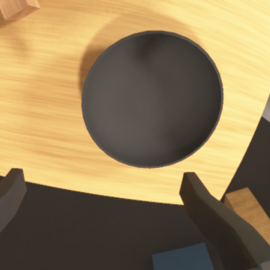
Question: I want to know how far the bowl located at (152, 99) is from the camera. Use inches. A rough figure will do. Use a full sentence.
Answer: The distance between the lens and the bowl located at (152, 99) is 10 in.

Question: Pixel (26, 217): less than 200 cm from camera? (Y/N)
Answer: Y

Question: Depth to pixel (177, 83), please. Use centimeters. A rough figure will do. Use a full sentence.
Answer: The range from the camera to pixel (177, 83) is 25 cm.

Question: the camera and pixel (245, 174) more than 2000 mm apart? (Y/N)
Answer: N

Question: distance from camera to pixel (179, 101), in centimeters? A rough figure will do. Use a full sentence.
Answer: Pixel (179, 101) is at a depth of 26 cm.

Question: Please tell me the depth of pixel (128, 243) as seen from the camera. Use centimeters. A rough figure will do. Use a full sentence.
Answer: Pixel (128, 243) sits 145 cm from the camera.

